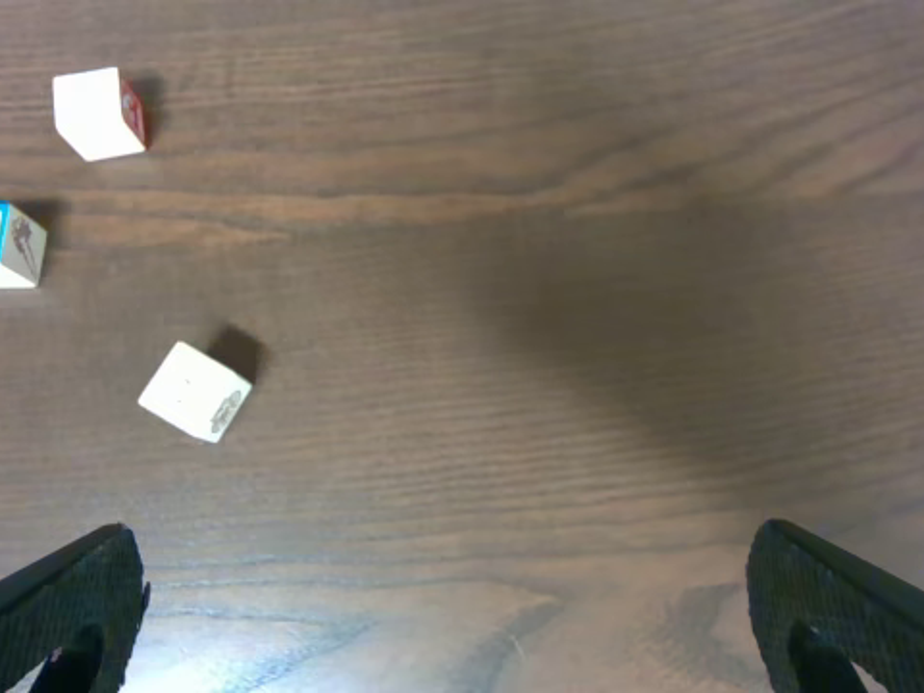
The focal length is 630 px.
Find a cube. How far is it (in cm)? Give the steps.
Location: (195, 395)
Edge pixels: (176, 423), (215, 362)
Apparent span = √((215 - 176)² + (423 - 362)²) = 72 px
True span ≈ 2.9 cm
Depth = focal length × true span / apparent span = 630 × 2.9 / 72 = 25.4 cm
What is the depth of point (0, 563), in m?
0.27
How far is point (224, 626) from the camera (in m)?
0.26
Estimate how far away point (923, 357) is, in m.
0.30
